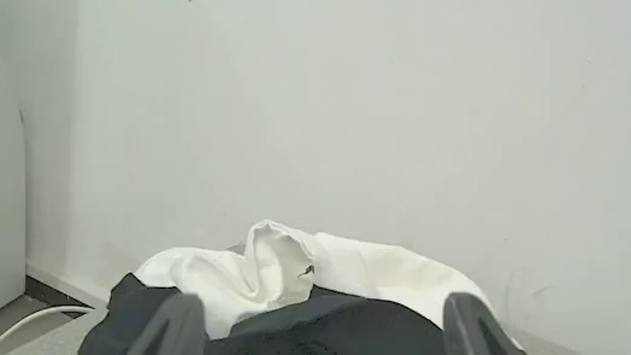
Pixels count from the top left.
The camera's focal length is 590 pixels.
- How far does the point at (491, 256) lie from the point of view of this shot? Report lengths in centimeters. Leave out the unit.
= 69.6
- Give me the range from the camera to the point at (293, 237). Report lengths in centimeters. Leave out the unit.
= 37.0
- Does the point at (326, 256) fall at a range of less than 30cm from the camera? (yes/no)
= no
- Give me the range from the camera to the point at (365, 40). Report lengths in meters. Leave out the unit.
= 0.715
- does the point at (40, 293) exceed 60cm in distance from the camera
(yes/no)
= yes
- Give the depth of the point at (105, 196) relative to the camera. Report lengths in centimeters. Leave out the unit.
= 96.0
